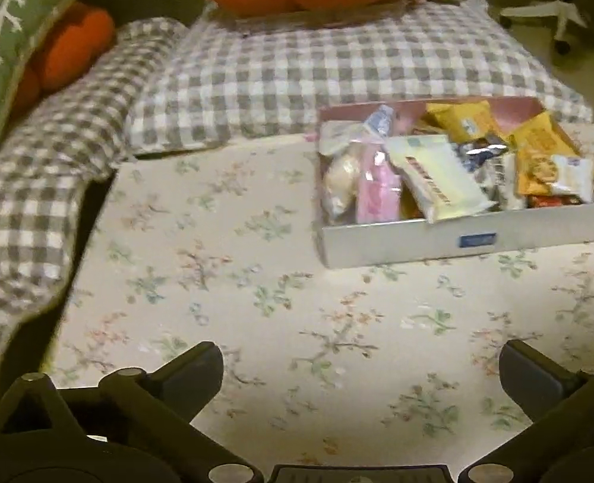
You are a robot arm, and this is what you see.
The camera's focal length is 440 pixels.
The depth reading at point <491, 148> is 352 mm.
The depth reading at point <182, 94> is 502 mm.
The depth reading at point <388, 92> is 486 mm.
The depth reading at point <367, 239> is 339 mm.
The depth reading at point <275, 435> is 268 mm.
